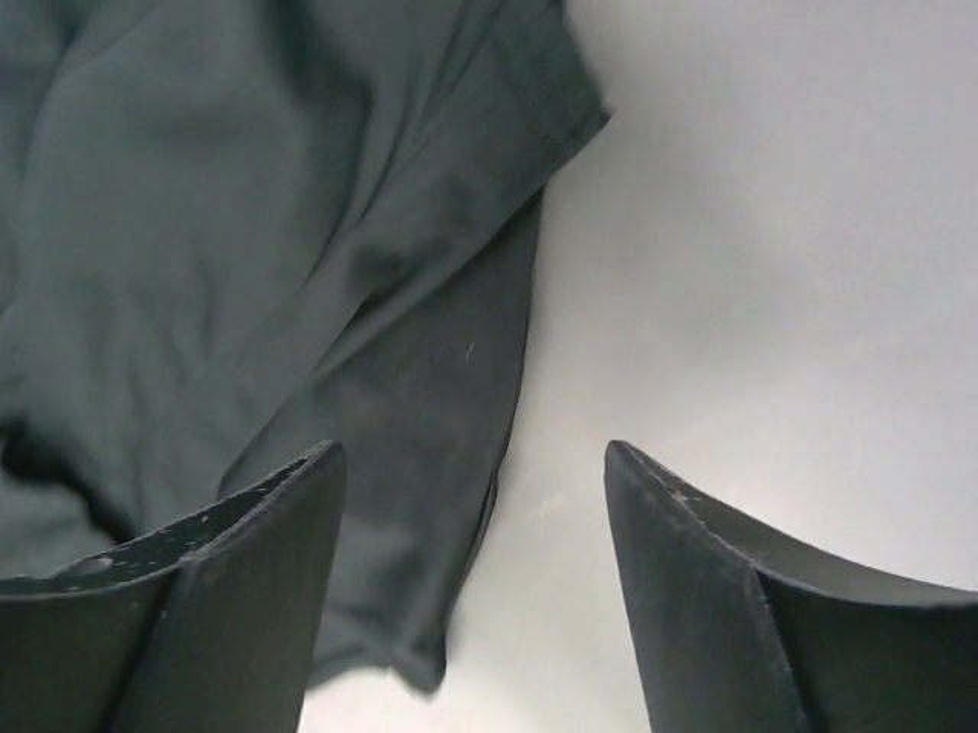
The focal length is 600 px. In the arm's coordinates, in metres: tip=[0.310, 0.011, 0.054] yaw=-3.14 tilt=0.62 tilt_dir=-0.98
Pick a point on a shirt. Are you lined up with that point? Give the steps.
Shirt: at (277, 229)
Going straight down, the gripper lands at: (524, 392)
Offset right in the picture ≈ -0.081 m
Offset up in the picture ≈ 0.045 m
Picture right, in the arm's axes = (cos(yaw), sin(yaw)) = (cos(-3.14), sin(-3.14)) = (-1.000, -0.002)
Picture up, in the arm's axes = (-sin(yaw), cos(yaw)) = (0.002, -1.000)
Move = offset right × picture right + offset up × picture up = -0.081 × (-1.000, -0.002) + 0.045 × (0.002, -1.000) = (0.081, -0.045) m
Goal = tip + move = (0.310, 0.011) + (0.081, -0.045) = (0.391, -0.034) m
Distance to move = √(0.081² + (-0.045)²) = 0.093 m
Lined up (within 0.02 m)? 0.093 ≥ 0.02, so no
